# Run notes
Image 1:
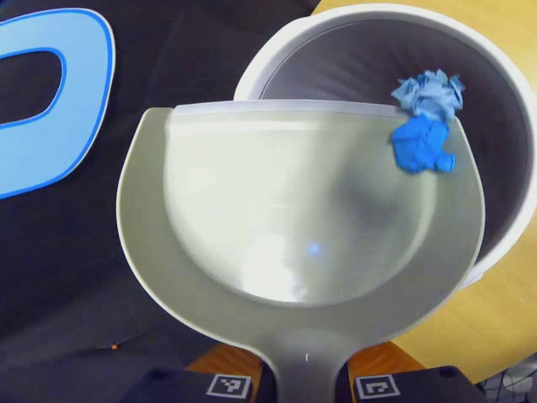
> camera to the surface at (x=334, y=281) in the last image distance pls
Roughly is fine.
124mm
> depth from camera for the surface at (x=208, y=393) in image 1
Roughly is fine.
60mm
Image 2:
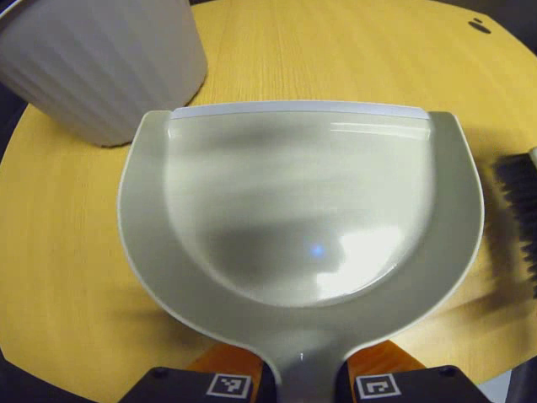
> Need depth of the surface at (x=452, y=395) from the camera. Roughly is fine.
44mm
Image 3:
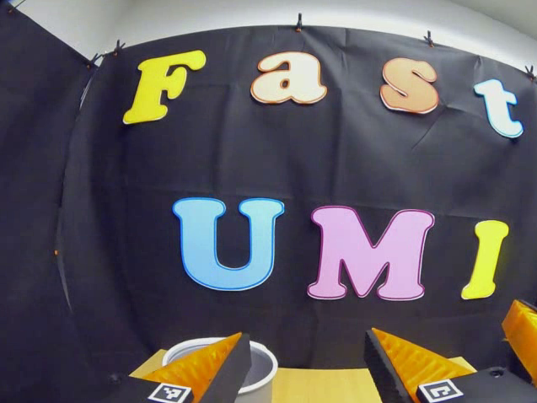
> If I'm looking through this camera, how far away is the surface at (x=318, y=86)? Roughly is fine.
523mm
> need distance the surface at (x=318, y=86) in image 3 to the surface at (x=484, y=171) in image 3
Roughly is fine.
433mm
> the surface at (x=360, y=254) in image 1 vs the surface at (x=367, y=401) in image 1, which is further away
The surface at (x=360, y=254) in image 1
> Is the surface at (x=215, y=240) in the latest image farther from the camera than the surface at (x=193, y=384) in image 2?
Yes
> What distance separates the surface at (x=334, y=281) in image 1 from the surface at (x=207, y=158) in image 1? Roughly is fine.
98mm
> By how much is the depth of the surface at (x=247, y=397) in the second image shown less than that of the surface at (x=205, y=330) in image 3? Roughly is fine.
511mm
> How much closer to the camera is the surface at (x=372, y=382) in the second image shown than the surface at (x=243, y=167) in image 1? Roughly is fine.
78mm
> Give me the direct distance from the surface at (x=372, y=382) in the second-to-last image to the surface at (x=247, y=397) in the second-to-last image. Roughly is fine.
39mm
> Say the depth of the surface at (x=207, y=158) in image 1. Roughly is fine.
141mm
